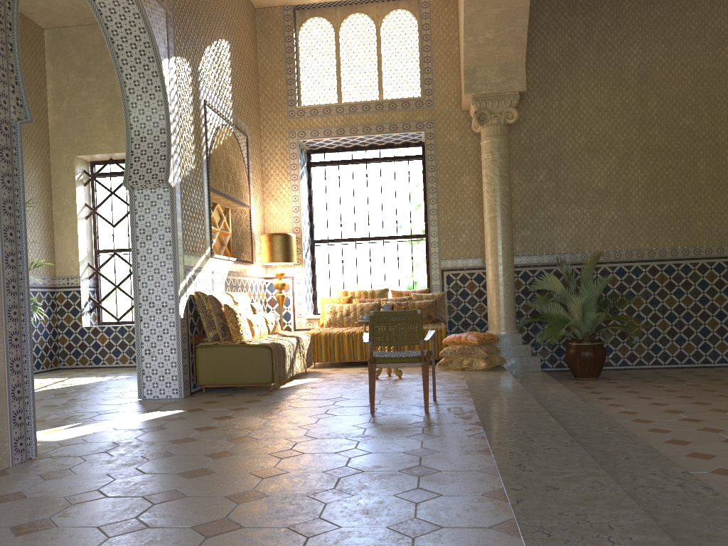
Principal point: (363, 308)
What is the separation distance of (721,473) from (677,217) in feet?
28.9

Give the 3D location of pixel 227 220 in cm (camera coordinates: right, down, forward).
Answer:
(-273, -174, 1256)

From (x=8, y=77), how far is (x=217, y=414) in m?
4.24

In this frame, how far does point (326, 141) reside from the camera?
14.2 m

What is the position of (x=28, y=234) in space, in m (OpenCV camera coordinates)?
(-7.38, -1.63, 13.86)

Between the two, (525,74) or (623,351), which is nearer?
(525,74)

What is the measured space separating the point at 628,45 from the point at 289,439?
1165 centimetres

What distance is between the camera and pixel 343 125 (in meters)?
14.0

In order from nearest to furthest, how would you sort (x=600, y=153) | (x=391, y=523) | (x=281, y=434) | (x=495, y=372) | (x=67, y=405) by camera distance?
(x=391, y=523) < (x=281, y=434) < (x=67, y=405) < (x=495, y=372) < (x=600, y=153)

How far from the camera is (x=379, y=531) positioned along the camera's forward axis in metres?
3.65

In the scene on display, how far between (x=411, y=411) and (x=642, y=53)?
401 inches

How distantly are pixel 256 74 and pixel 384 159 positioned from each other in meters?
3.44

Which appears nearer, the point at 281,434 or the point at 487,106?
the point at 281,434

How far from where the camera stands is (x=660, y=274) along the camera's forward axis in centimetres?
1325

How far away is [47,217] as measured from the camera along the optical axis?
14.6m

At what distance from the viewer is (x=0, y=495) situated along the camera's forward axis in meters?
4.68

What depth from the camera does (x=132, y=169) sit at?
9.18 meters

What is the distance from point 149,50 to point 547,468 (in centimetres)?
769

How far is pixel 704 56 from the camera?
1307cm

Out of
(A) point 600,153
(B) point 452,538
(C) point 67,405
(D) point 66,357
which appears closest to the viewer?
(B) point 452,538

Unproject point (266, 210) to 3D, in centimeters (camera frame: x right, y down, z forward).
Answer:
(-219, -219, 1418)

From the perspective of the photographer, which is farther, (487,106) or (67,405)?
(487,106)

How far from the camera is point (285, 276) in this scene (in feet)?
46.4
